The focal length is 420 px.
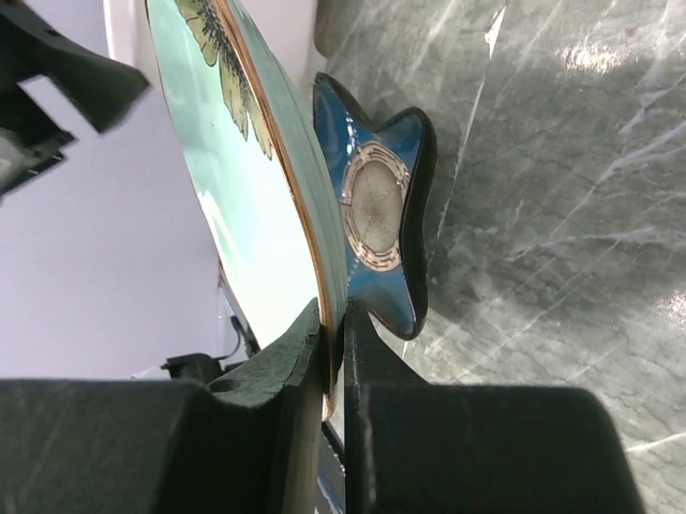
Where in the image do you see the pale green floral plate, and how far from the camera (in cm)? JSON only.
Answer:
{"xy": [241, 182], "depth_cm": 20.4}

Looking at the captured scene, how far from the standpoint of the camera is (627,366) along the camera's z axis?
0.197m

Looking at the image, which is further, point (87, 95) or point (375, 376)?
point (87, 95)

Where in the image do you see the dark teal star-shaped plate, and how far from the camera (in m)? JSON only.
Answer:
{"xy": [377, 203], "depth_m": 0.343}

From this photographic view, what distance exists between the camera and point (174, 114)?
23.9cm

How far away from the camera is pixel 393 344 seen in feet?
1.187

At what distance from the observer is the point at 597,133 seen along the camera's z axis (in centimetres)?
19.6

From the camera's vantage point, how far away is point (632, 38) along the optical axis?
17.9cm

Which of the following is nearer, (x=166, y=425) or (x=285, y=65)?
(x=166, y=425)

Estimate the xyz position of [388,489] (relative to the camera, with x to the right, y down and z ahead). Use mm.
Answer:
(3, 16, 29)

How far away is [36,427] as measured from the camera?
0.104ft

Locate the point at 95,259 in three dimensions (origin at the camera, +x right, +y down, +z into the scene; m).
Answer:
(-0.442, 0.009, 0.725)

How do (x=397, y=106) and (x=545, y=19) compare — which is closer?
(x=545, y=19)

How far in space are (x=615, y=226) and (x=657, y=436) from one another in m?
0.097

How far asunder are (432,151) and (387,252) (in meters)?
0.107

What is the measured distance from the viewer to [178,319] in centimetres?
86.4

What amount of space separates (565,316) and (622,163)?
0.081 metres

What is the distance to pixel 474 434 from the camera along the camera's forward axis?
0.031 metres

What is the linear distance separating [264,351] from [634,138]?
0.605ft
